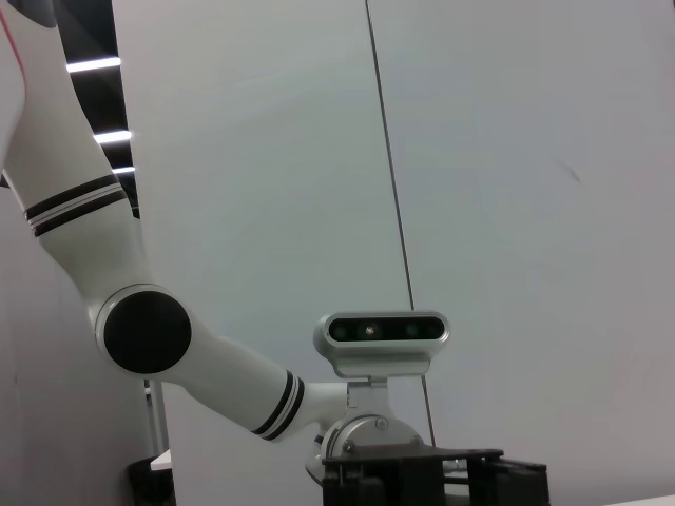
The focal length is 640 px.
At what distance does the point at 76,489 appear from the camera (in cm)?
201.0

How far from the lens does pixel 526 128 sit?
2.810 feet

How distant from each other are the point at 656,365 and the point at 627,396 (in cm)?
5.4

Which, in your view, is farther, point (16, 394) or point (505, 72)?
point (16, 394)

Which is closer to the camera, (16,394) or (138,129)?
(138,129)

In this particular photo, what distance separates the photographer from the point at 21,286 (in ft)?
6.187

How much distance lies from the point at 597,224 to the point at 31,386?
167.7 centimetres

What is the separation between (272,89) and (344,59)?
10.9cm

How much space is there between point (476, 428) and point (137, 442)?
1.830 metres

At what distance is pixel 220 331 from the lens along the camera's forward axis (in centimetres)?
87.3

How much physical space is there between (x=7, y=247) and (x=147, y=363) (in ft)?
5.329

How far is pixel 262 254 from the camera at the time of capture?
887 millimetres

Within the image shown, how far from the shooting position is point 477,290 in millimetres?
849

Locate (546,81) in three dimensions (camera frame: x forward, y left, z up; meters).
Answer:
(0.855, -0.269, 0.230)

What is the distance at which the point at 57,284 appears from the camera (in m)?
2.038

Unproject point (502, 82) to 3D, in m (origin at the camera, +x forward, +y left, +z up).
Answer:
(0.863, -0.212, 0.231)

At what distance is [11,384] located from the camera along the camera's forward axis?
1.811 m

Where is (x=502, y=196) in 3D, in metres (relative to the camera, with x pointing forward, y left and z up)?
(0.855, -0.211, 0.078)

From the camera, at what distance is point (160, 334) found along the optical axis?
0.446m

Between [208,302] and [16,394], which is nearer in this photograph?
[208,302]

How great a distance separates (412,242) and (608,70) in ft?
1.114
